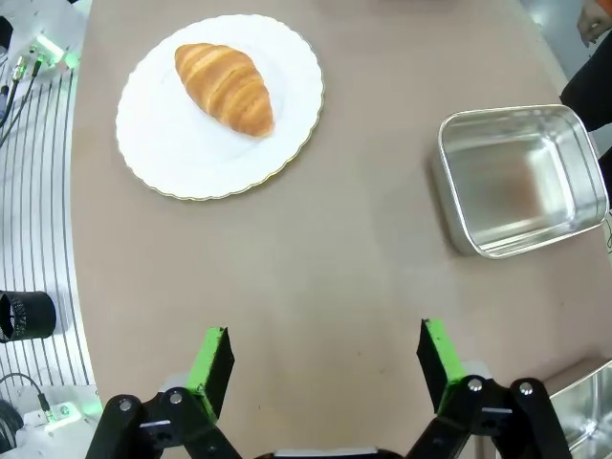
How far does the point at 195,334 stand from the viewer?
30.1cm

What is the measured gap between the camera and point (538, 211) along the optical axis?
302 millimetres

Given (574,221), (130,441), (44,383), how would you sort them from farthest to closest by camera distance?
1. (44,383)
2. (574,221)
3. (130,441)

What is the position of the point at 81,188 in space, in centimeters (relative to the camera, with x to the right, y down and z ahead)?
(-25.3, -5.4, 32.9)

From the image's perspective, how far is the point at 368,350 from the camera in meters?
0.291

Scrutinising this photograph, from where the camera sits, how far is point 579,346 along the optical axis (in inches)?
10.92

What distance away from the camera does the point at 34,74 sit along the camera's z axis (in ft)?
1.553

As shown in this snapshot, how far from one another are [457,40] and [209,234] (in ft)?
1.164

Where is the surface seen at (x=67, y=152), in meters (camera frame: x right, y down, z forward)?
(-0.417, -0.147, 0.488)

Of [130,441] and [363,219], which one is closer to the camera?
[130,441]

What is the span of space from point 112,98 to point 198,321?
0.281 metres

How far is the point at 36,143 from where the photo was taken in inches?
19.69

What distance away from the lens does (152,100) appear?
1.078 feet

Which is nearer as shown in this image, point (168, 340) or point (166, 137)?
point (168, 340)

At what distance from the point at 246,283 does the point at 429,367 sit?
208mm

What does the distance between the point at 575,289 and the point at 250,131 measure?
0.373m

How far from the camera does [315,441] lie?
11.04 inches

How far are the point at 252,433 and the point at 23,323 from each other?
38.9 centimetres

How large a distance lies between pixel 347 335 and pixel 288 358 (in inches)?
2.22

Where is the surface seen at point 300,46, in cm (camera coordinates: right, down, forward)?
(-0.6, -19.9, 32.3)

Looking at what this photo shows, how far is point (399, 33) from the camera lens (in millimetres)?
338

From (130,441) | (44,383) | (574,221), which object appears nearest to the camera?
(130,441)
